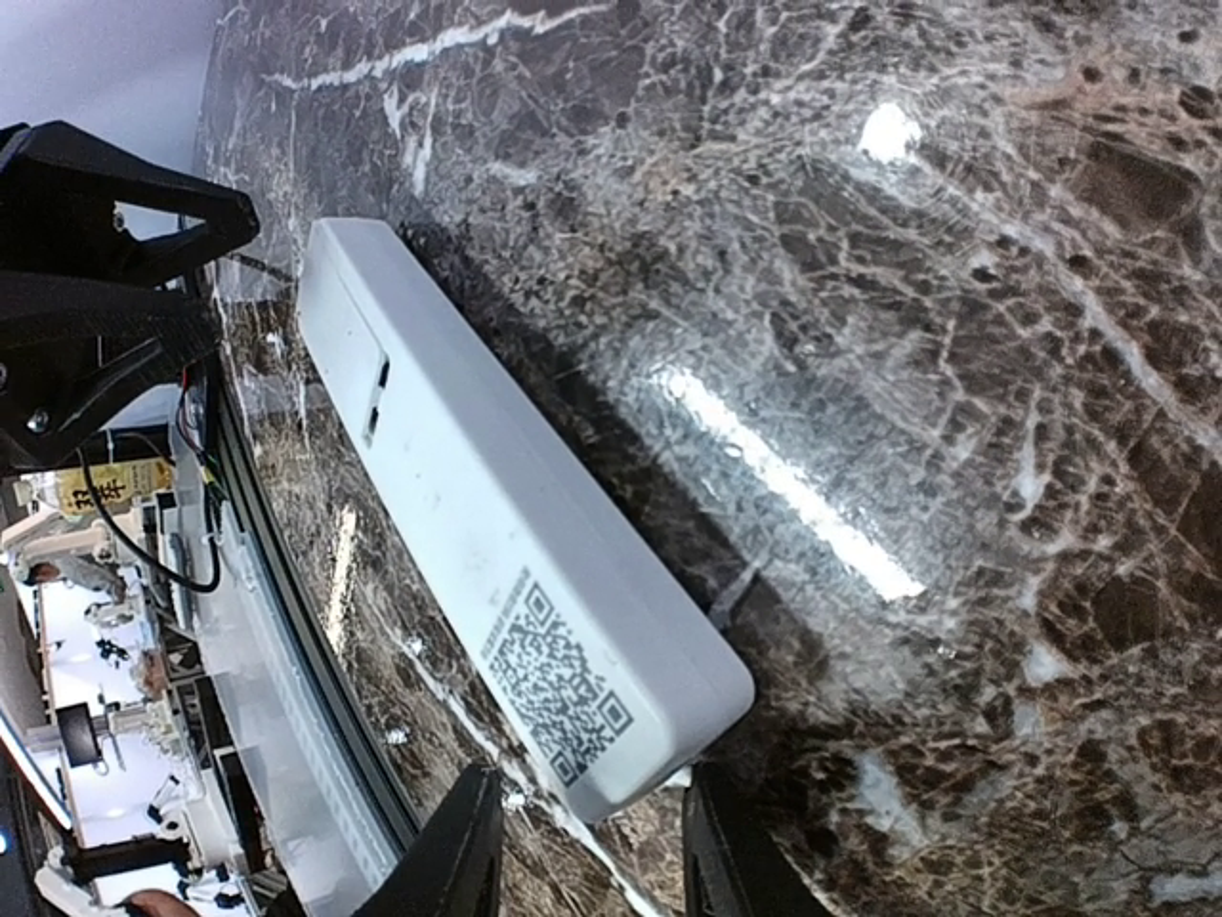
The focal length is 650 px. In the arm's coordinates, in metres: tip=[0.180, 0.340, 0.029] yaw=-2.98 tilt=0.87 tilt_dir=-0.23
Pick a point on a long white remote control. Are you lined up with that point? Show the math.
Long white remote control: at (596, 654)
Going straight down, the gripper lands at: (595, 791)
Offset right in the image ≈ 0.005 m
Offset up in the image ≈ 0.028 m
Image right, in the arm's axes = (cos(yaw), sin(yaw)) = (cos(-2.98), sin(-2.98)) = (-0.987, -0.161)
Image up, in the arm's axes = (-sin(yaw), cos(yaw)) = (0.161, -0.987)
Move = offset right · image right + offset up · image up = 0.005 · (-0.987, -0.161) + 0.028 · (0.161, -0.987) = (0.000, -0.028) m
New position = tip + move = (0.180, 0.340) + (0.000, -0.028) = (0.180, 0.312) m
Distance to move = √(0.000² + (-0.028)²) = 0.028 m
Lined up (within 0.02 m)? 0.028 ≥ 0.02, so no
